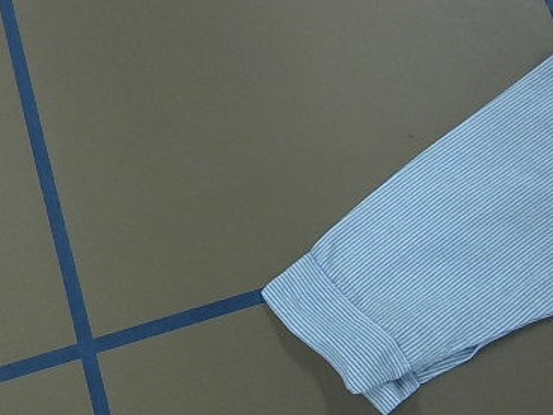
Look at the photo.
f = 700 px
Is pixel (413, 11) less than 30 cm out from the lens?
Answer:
No
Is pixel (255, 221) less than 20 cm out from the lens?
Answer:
No
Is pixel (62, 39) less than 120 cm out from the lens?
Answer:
Yes
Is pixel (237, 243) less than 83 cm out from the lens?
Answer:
Yes
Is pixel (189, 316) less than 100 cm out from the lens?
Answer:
Yes
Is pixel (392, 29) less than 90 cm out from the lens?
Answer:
Yes
